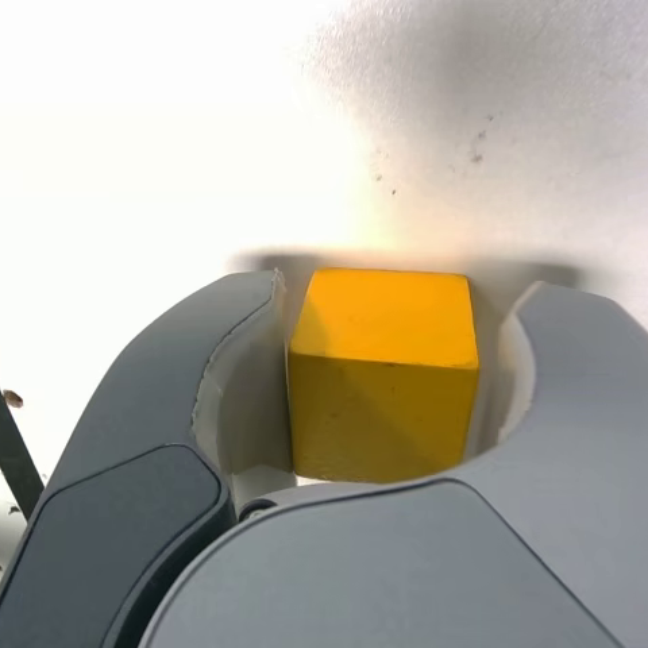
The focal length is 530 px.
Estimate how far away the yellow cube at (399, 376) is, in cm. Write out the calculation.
Physical span ~ 3.9 cm
Edges: (288, 371), (477, 381)
Apparent span = sqrt((477 - 288)**2 + (381 - 371)**2) = 189 px
Depth = focal length * physical span / apparent span = 530 * 3.9 / 189 = 10.9 cm
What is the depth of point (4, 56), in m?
0.132
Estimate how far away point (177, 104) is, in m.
0.129
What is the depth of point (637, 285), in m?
0.131
